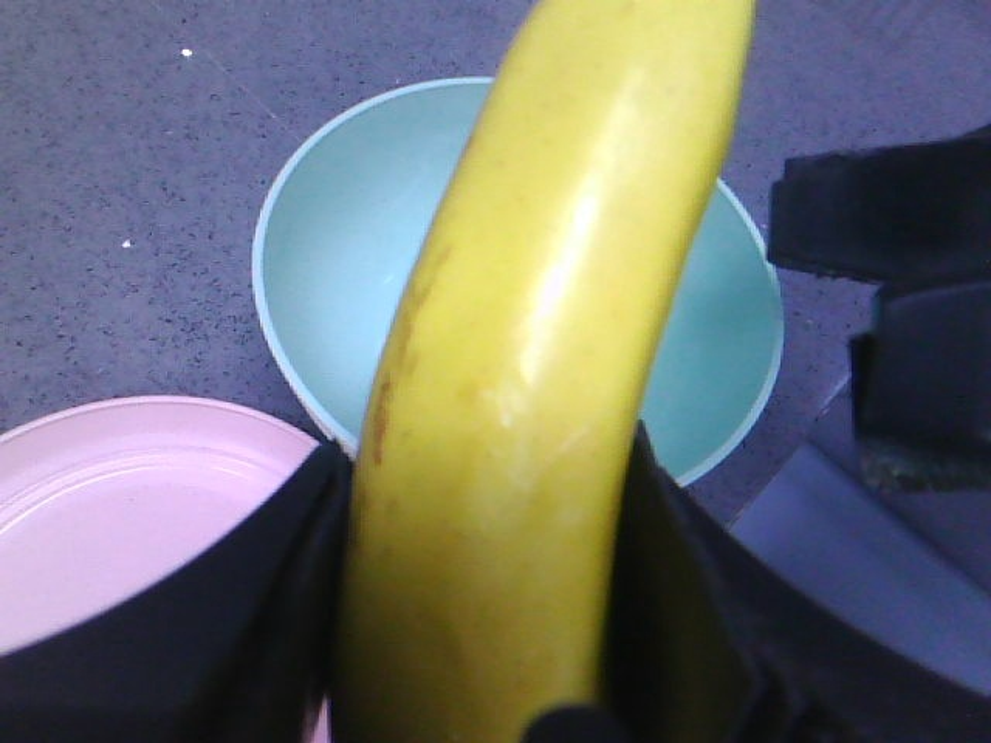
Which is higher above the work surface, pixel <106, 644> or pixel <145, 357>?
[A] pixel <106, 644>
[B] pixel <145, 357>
A
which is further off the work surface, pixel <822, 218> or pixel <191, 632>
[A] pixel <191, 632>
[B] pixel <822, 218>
A
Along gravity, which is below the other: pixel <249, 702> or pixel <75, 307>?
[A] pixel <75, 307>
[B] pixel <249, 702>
A
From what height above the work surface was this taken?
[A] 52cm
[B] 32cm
B
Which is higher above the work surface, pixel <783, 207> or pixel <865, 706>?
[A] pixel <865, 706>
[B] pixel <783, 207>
A
